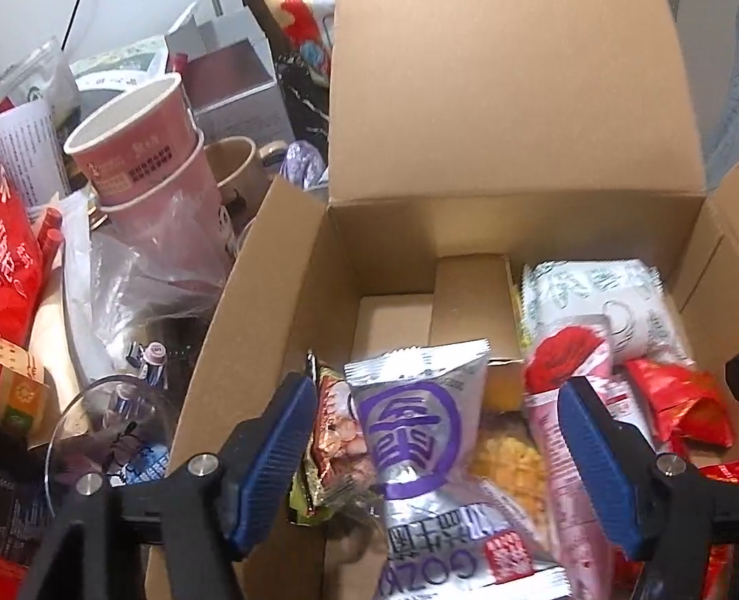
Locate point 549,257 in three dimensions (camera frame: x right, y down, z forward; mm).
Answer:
(113, -26, 248)

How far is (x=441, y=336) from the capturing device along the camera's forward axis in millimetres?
200

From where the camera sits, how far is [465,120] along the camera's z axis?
217 millimetres

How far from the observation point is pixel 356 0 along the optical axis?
0.737 ft

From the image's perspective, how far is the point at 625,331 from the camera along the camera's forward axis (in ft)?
0.620

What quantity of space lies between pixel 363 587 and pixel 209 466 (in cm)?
15.8

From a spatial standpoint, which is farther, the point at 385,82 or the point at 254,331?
the point at 385,82

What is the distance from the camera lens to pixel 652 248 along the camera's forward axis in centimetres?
22.6

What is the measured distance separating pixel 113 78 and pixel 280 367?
16.03 inches

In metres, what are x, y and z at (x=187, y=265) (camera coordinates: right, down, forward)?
(-0.103, -0.017, 0.224)

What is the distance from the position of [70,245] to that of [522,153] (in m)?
0.286

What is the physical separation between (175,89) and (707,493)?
0.282 meters

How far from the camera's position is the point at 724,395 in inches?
6.78

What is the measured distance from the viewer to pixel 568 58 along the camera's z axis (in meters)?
0.198

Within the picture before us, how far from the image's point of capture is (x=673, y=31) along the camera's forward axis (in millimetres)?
175

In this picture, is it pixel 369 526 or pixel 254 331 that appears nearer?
pixel 254 331

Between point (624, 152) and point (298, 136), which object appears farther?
point (298, 136)

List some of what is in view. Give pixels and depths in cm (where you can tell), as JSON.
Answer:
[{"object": "purple emblem", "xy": [412, 438], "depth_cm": 14.6}, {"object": "box lid", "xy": [504, 44], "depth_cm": 20.6}, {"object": "open cardboard box", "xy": [270, 298], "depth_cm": 18.7}, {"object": "pink stick packet", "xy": [573, 491]}, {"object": "white packet", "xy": [600, 298], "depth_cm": 20.5}]
